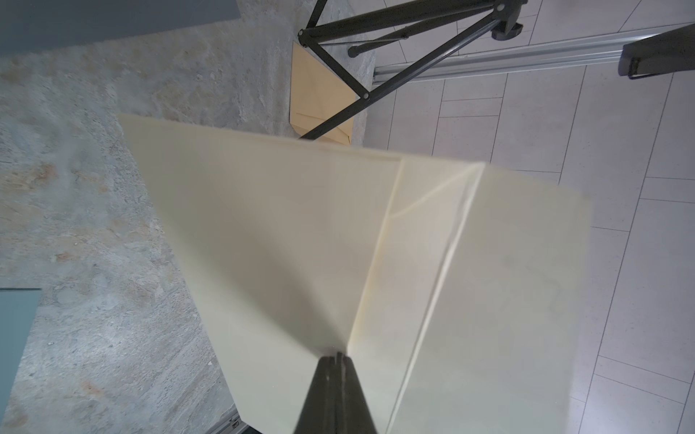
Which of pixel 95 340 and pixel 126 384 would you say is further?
pixel 126 384

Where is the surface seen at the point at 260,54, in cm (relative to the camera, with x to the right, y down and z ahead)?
(-10.3, -21.6, 32.1)

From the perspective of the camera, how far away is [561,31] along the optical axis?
45.4 cm

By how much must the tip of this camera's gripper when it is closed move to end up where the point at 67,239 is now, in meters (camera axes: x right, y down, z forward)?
(-0.220, -0.042, 0.101)

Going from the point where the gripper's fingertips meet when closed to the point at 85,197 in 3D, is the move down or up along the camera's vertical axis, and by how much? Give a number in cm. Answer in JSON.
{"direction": "up", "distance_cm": 7.5}

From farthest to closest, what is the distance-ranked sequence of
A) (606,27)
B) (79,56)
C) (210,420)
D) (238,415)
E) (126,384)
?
(606,27) → (238,415) → (210,420) → (126,384) → (79,56)

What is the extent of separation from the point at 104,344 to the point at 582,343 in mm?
781

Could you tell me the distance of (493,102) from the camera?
558mm

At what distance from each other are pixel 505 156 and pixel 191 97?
2.011 ft

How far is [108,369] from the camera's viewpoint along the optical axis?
0.774ft

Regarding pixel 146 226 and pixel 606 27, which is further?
pixel 606 27

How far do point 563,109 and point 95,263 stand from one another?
784mm

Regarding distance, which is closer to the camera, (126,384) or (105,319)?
(105,319)

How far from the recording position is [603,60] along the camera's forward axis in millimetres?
466

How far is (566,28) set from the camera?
44.5 cm

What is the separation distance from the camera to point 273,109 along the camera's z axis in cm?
35.6

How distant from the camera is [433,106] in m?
0.620

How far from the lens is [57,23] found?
17.3 centimetres

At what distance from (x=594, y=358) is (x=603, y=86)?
1.650 ft

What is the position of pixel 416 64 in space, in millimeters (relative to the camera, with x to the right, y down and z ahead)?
(89, -174, 274)

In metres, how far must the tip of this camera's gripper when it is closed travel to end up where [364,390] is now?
0.026

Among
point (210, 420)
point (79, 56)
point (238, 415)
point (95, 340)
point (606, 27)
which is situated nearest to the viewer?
point (79, 56)

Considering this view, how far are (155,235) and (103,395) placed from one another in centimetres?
15.3

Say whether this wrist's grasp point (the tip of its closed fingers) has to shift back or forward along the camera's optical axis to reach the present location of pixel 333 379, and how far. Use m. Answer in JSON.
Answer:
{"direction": "back", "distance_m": 0.020}

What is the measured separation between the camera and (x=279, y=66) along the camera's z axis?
35.3 centimetres

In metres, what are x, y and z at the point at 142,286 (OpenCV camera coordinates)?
(-0.200, 0.056, 0.250)

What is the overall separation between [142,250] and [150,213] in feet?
0.118
